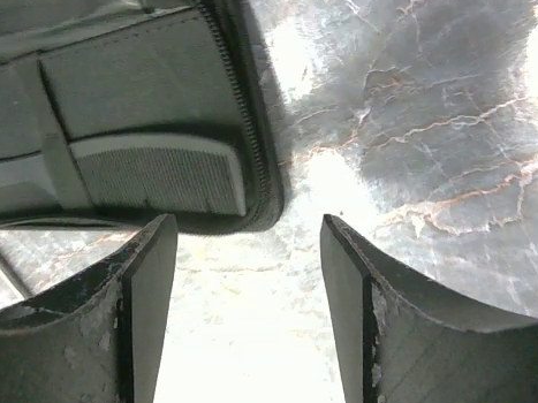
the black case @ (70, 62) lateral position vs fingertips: Left: 76 millimetres.
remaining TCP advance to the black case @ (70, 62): 76 millimetres.
